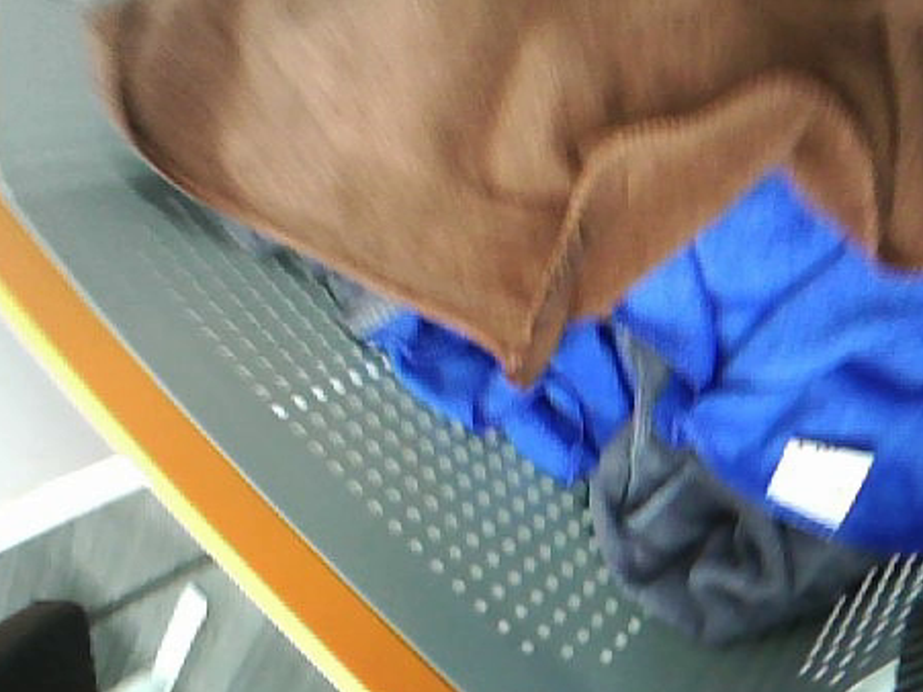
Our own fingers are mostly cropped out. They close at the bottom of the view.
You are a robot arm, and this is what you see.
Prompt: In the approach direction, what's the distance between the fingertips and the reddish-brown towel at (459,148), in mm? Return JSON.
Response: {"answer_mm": 227}

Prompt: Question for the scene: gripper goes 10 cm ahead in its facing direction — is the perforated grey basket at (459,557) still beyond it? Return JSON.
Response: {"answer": true}

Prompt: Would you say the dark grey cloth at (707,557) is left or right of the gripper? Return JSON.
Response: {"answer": "right"}

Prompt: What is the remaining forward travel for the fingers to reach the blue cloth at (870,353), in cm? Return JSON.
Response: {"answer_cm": 18.3}

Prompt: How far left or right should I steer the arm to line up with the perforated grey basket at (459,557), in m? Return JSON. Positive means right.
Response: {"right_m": -0.010}

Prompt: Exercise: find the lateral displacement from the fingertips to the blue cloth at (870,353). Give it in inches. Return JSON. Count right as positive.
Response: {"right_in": 4.4}

